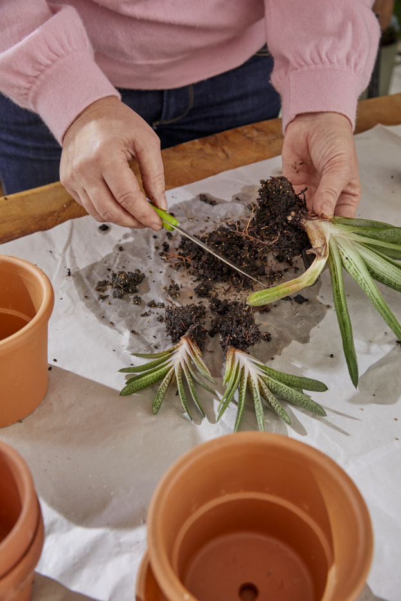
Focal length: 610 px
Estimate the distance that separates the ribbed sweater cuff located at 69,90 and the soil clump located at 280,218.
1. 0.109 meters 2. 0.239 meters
2
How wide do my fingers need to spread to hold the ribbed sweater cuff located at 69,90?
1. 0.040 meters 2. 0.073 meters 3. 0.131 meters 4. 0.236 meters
2
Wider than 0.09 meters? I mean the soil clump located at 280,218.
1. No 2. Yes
1
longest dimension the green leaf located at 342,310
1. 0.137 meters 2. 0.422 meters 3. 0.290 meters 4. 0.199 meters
1
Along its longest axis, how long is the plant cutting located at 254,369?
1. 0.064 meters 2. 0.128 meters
2
